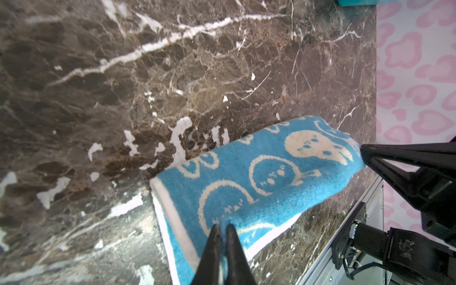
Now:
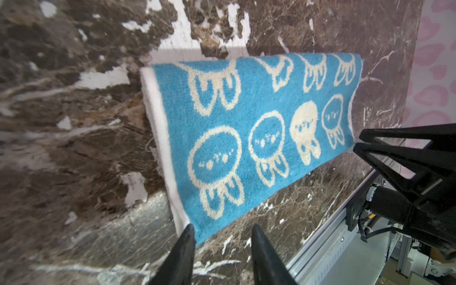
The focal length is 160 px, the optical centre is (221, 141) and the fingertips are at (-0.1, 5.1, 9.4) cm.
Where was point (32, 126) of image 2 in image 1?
[78, 252]
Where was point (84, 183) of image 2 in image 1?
[109, 282]
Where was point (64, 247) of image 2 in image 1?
out of view
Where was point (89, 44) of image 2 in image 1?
[117, 188]
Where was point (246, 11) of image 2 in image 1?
[225, 127]
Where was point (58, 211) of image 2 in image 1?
out of view
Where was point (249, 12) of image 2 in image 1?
[227, 127]
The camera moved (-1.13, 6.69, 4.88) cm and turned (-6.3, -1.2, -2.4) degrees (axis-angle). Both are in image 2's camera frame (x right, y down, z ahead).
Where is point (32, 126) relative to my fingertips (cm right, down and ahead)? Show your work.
Match in image 1: (78, 252)
Lens distortion: small, but non-square pixels can throw off triangulation
Estimated depth ~ 8.1 cm
Right of the camera = (x - centre x) * depth / focal length = (32 - 221) * 8.1 / 160 = -9.6 cm
Down from the camera = (y - centre y) * depth / focal length = (126 - 141) * 8.1 / 160 = -0.8 cm
From the fingertips = (right, down, depth) - fingertips = (-9.6, -0.8, 8.1) - (-0.1, 5.1, 9.4) = (-9.5, -5.9, -1.3) cm
If I closed now, would that point be between the fingertips? no
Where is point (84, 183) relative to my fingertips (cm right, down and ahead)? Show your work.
Match in image 1: (109, 282)
Lens distortion: small, but non-square pixels can throw off triangulation
Estimated depth ~ 9.6 cm
Right of the camera ~ -8.2 cm
Down from the camera ~ 2.3 cm
From the fingertips = (right, down, depth) - fingertips = (-8.2, 2.3, 9.6) - (-0.1, 5.1, 9.4) = (-8.1, -2.8, 0.2) cm
If I closed now, would that point be between the fingertips? no
